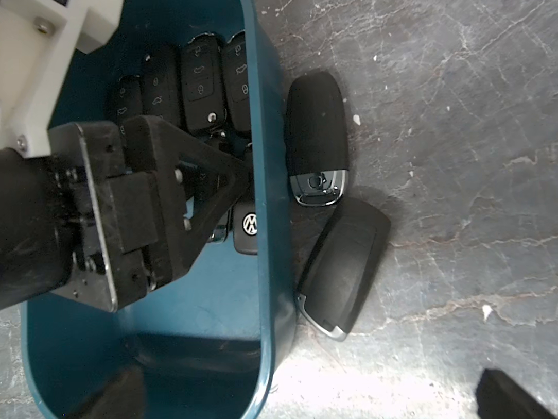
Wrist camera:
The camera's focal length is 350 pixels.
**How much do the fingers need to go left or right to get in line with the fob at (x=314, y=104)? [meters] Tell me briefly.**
About 0.002 meters to the left, I think.

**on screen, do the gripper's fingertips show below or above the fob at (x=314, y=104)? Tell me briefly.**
In the photo, the gripper's fingertips are below the fob at (x=314, y=104).

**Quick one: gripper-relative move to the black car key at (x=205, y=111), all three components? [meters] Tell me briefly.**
0.076 meters to the left, 0.025 meters up and 0.167 meters forward.

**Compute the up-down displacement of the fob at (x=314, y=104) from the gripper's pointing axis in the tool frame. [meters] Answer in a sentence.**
Shift 0.034 meters up to line up.

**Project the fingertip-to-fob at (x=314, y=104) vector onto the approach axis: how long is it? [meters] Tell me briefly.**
0.150 meters ahead.

